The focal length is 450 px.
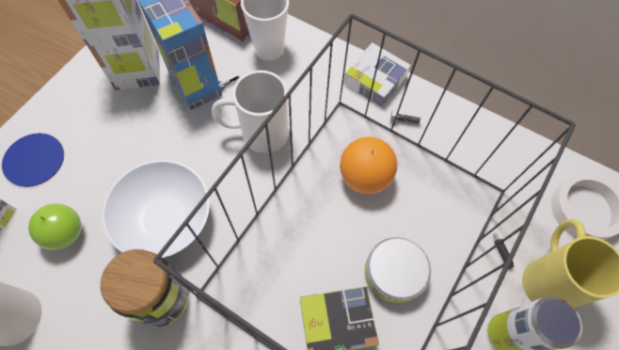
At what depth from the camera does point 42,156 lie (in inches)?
27.04

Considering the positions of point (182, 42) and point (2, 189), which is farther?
point (2, 189)

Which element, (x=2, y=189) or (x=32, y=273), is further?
(x=2, y=189)

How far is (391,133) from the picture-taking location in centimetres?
71.8

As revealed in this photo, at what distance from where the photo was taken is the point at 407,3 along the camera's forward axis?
110.7cm

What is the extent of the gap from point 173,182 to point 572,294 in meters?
0.540

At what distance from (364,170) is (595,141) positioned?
829mm

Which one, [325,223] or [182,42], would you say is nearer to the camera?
[182,42]

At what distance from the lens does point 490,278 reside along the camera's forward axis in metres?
0.622

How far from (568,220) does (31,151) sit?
77.0 centimetres

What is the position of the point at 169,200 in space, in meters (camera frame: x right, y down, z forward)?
(-0.204, 0.038, 0.660)

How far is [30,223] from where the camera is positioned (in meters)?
0.591

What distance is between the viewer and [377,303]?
0.606m

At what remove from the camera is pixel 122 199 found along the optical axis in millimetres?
638

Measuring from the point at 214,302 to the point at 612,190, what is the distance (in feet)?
1.925

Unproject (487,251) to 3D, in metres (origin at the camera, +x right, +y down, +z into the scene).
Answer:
(0.214, 0.092, 0.542)

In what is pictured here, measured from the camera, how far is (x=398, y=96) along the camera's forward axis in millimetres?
748
